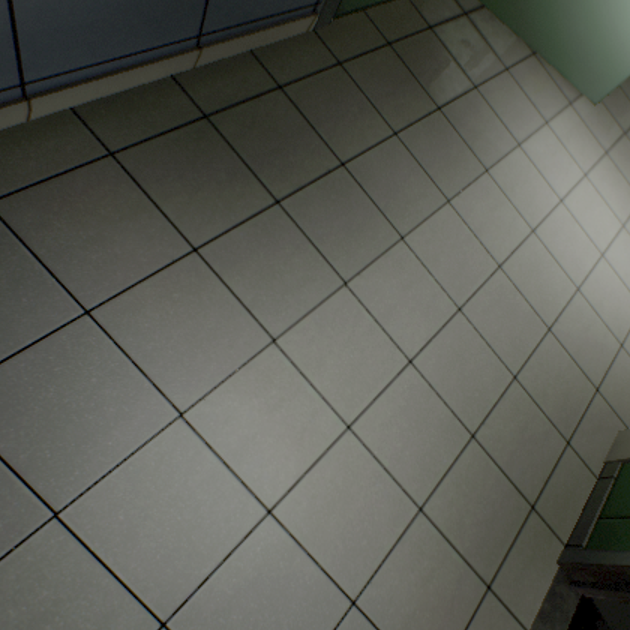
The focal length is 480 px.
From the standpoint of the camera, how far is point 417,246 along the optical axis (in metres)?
2.67

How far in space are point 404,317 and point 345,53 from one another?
166cm

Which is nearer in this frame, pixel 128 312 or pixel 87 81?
pixel 128 312

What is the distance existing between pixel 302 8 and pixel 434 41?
116 cm

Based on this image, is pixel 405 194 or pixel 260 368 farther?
pixel 405 194

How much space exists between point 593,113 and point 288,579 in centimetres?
440

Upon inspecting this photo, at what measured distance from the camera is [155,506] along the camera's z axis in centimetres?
166

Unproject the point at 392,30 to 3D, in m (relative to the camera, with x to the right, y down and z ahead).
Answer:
(0.52, -1.80, 3.31)

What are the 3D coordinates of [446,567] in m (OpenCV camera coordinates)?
(0.59, 1.14, 1.98)

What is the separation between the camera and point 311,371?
6.92ft

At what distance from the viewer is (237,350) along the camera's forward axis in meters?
2.02

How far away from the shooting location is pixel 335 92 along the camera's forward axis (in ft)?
9.39

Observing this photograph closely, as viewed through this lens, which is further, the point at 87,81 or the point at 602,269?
the point at 602,269

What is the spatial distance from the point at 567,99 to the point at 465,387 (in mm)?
2968

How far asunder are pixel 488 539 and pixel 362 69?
2722 millimetres

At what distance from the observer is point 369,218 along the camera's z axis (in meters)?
2.60

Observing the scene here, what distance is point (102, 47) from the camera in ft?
6.75

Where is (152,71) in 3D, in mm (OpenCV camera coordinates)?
(-692, -1038, 2321)

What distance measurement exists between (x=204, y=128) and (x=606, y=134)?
352 centimetres

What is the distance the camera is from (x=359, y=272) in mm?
2434

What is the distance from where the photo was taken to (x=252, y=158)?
8.01 ft

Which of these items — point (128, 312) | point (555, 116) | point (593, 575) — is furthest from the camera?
point (555, 116)

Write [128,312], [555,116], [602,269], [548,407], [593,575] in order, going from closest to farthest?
1. [128,312]
2. [593,575]
3. [548,407]
4. [602,269]
5. [555,116]
